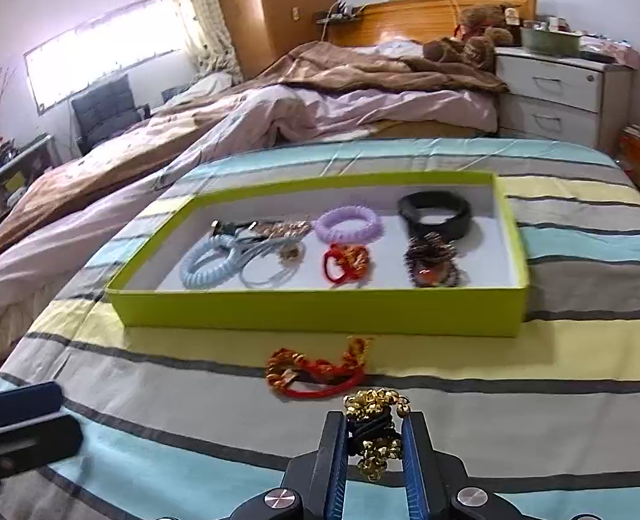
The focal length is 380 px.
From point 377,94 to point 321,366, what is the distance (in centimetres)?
106.5

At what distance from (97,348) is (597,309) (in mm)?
351

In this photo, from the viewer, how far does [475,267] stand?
0.237m

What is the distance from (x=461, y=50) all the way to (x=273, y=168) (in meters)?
1.223

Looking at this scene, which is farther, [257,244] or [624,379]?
[257,244]

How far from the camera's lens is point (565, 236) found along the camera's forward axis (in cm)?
24.7

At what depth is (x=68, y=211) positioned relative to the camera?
76.8 centimetres

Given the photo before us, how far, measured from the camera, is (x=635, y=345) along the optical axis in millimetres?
154

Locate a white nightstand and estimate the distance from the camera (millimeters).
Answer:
(554, 90), 995 millimeters

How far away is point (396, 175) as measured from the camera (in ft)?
1.021

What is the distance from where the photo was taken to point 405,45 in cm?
170.7

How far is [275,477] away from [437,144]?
407mm

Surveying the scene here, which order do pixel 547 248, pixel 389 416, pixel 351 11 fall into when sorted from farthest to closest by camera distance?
pixel 351 11
pixel 547 248
pixel 389 416

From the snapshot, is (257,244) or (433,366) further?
(257,244)

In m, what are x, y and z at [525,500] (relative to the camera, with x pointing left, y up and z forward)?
(-0.079, -0.092, 0.112)

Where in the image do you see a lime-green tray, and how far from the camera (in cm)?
(311, 315), 20.9 cm

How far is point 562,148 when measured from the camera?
39.0 centimetres

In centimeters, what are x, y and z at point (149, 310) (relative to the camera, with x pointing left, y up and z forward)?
(12.0, -3.1, 24.8)

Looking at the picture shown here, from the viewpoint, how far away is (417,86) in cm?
113.7
